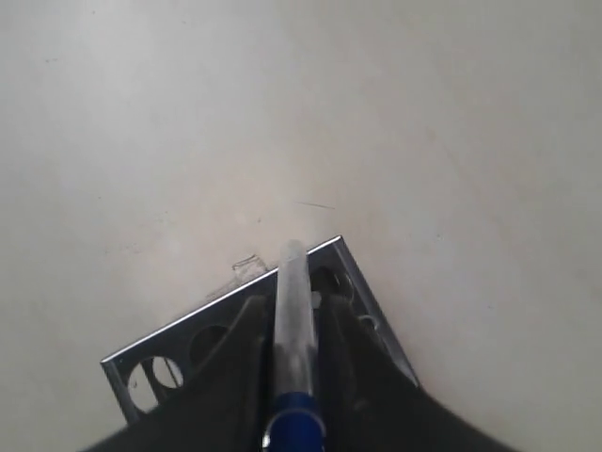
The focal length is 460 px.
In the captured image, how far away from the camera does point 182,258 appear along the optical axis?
0.906ft

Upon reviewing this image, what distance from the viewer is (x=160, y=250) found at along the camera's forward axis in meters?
0.28

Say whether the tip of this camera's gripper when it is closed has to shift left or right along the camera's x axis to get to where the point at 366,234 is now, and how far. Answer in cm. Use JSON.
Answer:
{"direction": "right", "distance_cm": 4.1}

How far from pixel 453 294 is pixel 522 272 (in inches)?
1.73

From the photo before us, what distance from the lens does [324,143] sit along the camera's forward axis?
0.29 metres

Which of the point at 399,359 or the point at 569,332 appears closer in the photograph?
the point at 399,359

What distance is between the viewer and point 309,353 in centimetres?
9.9

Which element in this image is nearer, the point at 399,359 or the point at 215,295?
the point at 399,359

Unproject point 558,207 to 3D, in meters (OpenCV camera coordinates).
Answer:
(0.158, 0.001, 0.287)

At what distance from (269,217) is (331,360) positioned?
7.57 inches

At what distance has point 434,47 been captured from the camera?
0.30 m

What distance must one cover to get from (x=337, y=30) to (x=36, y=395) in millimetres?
282

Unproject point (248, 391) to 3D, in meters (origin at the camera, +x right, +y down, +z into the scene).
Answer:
(-0.008, 0.030, 0.075)

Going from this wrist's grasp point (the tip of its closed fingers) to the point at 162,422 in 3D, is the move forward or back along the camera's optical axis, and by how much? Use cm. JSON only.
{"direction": "back", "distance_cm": 5.5}

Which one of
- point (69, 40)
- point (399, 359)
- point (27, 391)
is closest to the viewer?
point (399, 359)

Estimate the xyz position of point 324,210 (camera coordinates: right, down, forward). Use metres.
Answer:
(0.015, 0.002, 0.283)

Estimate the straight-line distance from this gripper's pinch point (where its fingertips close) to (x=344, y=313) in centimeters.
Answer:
2.0

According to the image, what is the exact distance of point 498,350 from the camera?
0.27 metres

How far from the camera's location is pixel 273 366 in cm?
9.4

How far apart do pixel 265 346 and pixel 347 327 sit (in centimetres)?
1.8

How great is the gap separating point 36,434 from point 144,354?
0.436 ft

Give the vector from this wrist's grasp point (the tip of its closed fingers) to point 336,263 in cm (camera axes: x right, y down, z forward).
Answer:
(1.6, -0.8, 7.1)

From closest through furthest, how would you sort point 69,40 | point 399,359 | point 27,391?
point 399,359 → point 27,391 → point 69,40

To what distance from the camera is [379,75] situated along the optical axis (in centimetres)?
29.7

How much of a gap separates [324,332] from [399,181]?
19.9cm

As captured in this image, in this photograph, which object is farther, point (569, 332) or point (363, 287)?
point (569, 332)

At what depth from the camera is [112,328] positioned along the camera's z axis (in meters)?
0.27
